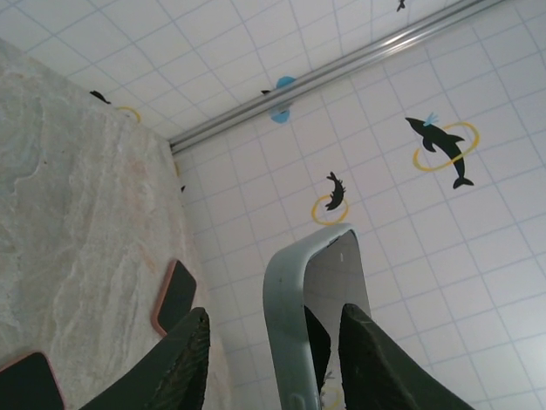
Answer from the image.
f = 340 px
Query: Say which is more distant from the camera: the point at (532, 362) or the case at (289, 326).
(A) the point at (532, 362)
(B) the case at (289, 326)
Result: (A)
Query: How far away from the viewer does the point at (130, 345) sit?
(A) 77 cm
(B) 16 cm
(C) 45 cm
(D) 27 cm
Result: (C)
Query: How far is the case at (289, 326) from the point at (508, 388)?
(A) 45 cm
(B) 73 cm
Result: (B)
